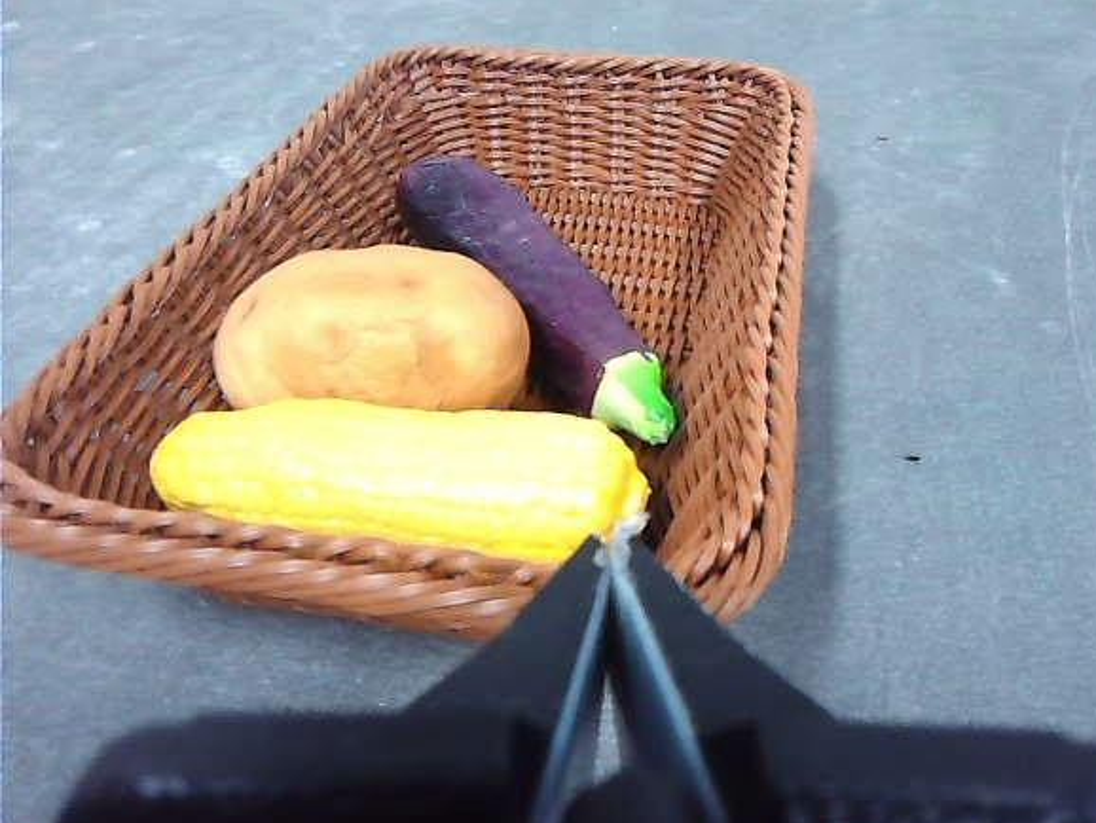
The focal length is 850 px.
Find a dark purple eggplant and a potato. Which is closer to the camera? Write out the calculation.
Dark purple eggplant: at (533, 287), depth ≈ 28.1 cm
Potato: at (372, 325), depth ≈ 23.4 cm
Depths: 23.4 < 28.1
Closer to the camera: potato
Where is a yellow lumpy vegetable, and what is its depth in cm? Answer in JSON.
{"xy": [404, 475], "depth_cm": 21.4}
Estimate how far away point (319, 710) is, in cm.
22.2
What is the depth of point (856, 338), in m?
0.335
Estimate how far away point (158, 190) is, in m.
0.422
